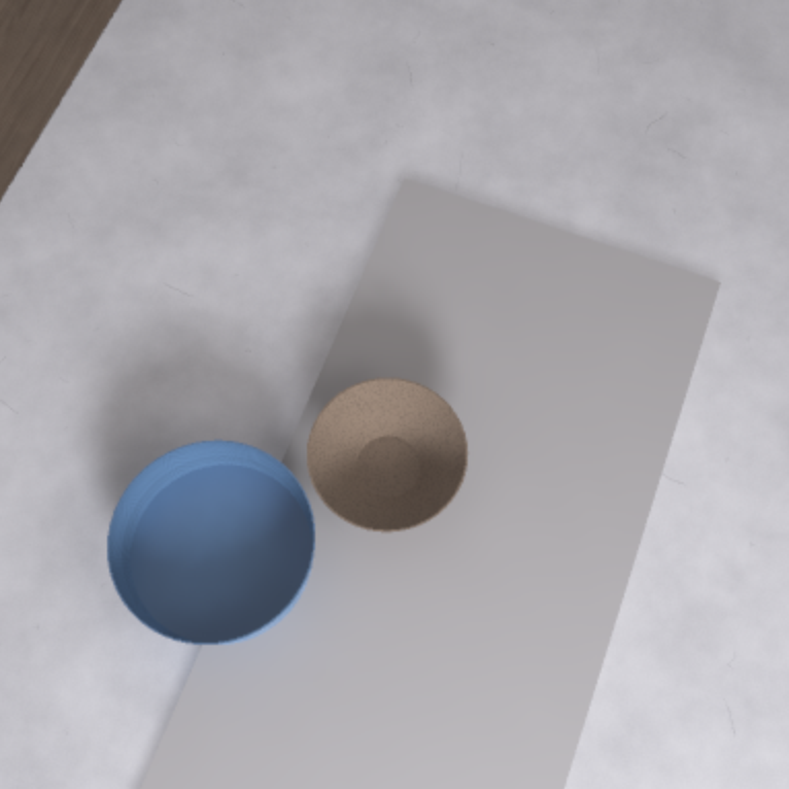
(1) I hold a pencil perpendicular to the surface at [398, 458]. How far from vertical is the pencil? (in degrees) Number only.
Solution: 0
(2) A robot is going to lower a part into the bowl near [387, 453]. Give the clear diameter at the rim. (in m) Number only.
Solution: 0.09
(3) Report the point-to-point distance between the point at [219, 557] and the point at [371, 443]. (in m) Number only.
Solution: 0.11
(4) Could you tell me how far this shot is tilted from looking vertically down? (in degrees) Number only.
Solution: 20
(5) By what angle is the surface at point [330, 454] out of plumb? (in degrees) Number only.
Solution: 45
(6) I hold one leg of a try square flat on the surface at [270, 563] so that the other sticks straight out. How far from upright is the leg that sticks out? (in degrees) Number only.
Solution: 0
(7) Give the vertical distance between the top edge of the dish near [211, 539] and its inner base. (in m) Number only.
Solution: 0.03
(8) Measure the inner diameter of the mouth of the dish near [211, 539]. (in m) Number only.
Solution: 0.11
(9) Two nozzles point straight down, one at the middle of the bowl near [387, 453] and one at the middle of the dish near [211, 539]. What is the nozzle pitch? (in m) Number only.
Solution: 0.11
